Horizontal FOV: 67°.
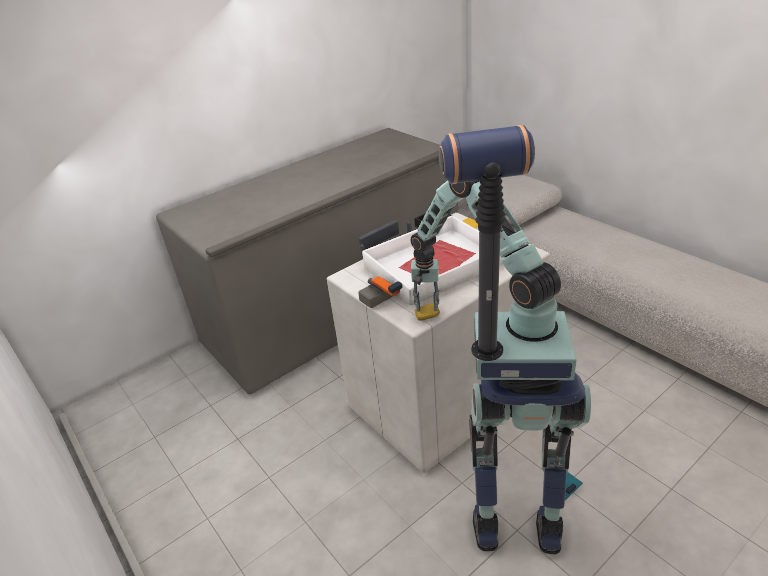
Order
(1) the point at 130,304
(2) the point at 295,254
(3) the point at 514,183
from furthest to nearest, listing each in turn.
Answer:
(3) the point at 514,183, (1) the point at 130,304, (2) the point at 295,254

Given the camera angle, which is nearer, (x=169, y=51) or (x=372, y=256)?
(x=372, y=256)

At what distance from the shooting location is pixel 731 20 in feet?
8.501

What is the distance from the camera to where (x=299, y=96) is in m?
3.206

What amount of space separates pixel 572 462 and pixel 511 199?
5.218 feet

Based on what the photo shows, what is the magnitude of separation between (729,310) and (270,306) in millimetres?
2149

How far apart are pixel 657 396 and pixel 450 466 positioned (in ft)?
3.518

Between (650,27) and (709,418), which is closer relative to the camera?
(709,418)

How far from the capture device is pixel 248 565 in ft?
7.376

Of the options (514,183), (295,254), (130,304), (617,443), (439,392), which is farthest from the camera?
(514,183)

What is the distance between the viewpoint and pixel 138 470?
8.771ft

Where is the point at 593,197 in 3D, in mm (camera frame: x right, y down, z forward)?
(1290, -557, 3569)

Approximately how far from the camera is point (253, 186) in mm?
3093

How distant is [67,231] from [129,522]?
1.347 meters

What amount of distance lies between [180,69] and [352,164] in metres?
0.985

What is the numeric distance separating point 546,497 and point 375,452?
0.827 meters

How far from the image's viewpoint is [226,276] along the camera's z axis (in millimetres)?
2616

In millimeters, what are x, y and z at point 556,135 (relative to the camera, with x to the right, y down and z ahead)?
(1068, -944, 3587)

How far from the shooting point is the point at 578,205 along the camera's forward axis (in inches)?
145.02

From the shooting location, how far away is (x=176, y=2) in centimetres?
261.9

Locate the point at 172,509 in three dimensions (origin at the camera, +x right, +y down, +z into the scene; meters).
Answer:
(-0.907, 0.950, 2.485)

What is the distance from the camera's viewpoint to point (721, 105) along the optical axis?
2774 millimetres
